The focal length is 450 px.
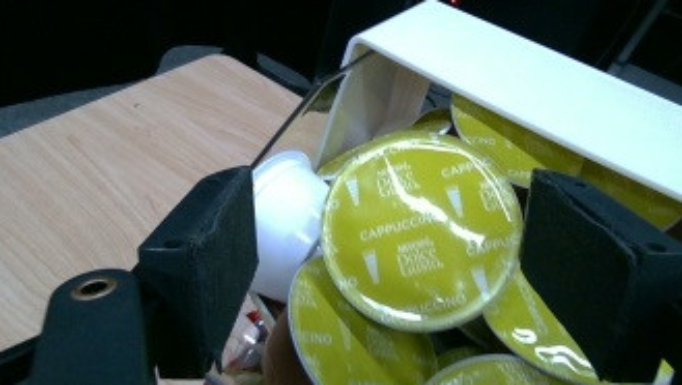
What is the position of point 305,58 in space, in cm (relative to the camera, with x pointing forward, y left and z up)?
(161.2, 12.6, 48.1)

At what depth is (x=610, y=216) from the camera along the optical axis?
0.254ft

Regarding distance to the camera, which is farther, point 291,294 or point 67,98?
point 67,98

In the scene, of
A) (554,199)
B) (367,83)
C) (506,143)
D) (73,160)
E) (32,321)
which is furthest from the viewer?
(73,160)

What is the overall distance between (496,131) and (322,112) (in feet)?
0.20

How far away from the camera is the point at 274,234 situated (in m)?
0.13

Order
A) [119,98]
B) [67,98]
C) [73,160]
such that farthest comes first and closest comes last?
[67,98], [119,98], [73,160]

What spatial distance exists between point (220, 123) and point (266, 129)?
0.165 feet

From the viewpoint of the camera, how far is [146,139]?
18.23 inches

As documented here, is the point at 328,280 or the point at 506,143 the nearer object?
the point at 328,280

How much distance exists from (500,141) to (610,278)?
87 millimetres

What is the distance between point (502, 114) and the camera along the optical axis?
0.14 meters

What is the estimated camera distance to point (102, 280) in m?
0.07

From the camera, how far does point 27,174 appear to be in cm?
40.3

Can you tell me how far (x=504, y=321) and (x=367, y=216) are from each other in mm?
45

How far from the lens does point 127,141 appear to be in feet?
1.49

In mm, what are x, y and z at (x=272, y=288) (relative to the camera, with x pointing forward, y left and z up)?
(144, 22, -31)

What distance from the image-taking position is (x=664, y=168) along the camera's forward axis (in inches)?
5.30

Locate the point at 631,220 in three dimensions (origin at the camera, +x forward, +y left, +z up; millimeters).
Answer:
(76, -50, -5)

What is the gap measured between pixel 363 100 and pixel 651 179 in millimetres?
108

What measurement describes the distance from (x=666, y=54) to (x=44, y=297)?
6.169 feet

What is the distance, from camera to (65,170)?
414 millimetres

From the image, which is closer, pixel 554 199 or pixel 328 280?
pixel 554 199
